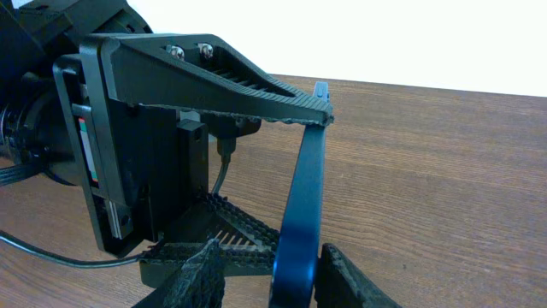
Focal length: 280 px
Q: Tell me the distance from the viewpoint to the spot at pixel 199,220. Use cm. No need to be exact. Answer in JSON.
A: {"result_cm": 17}
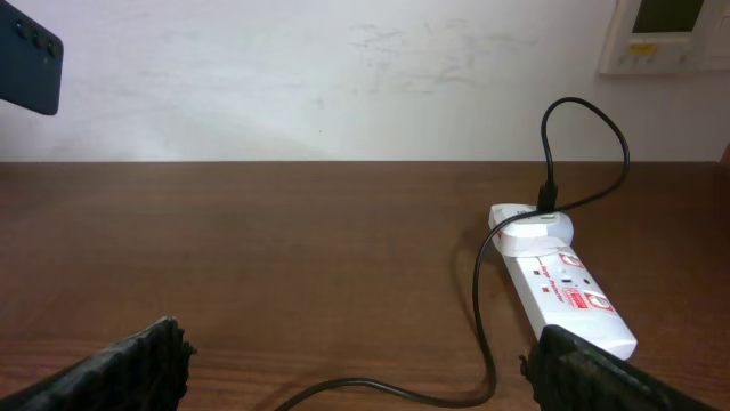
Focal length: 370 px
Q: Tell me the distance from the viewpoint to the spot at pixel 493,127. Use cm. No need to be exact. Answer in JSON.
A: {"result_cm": 59}
